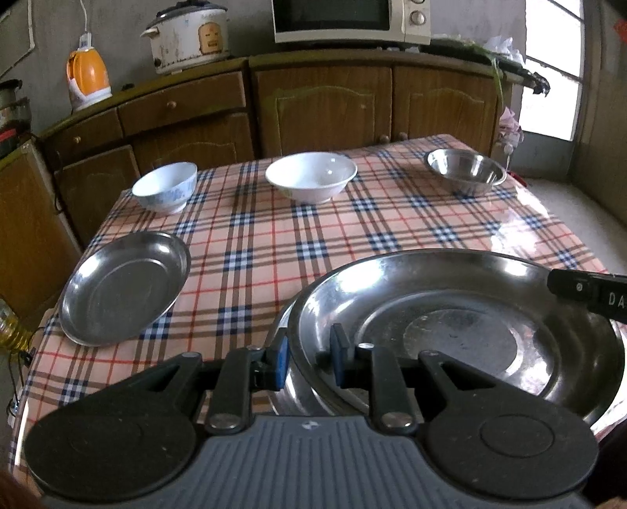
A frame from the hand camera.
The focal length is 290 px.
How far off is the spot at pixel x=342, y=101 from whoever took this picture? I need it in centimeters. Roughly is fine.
70cm
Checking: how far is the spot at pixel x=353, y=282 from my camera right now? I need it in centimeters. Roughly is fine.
20cm
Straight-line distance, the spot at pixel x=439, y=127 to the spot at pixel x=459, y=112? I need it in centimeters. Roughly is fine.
9cm
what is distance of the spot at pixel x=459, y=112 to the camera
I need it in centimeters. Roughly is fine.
72cm
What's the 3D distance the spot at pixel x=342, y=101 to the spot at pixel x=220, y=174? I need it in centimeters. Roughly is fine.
38cm
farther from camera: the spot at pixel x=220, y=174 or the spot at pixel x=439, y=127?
the spot at pixel x=439, y=127
